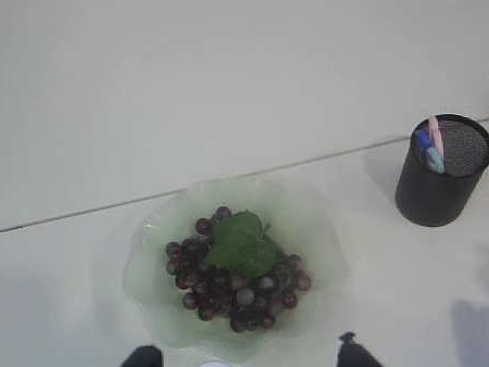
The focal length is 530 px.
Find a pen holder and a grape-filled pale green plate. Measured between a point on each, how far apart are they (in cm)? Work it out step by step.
Pen holder: at (431, 198), depth: about 57.5 cm
Grape-filled pale green plate: at (297, 216), depth: about 60.5 cm
Offset across the image: about 14.2 cm
Depth offset = 60.5 - 57.5 = 3.0 cm
Distance = sqrt(offset across the image^2 + depth offset^2) = sqrt(14.2^2 + 3.0^2) = 14.5 cm
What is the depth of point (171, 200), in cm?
61.7
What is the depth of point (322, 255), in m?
0.587
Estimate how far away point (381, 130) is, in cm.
69.8
